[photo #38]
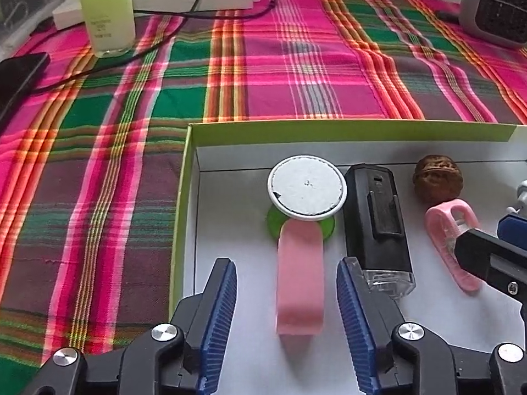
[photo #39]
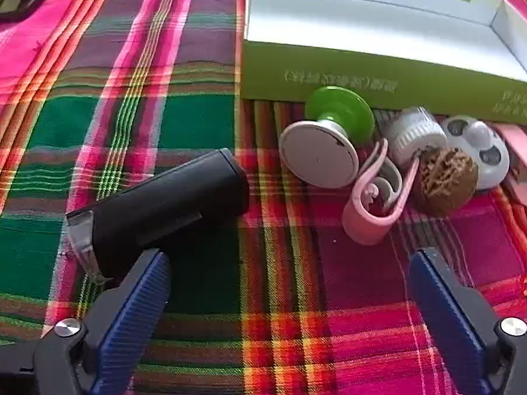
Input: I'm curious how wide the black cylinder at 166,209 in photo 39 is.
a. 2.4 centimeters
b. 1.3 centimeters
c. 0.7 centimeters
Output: a
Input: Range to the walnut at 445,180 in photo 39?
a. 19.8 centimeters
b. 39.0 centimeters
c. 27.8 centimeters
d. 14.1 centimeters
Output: d
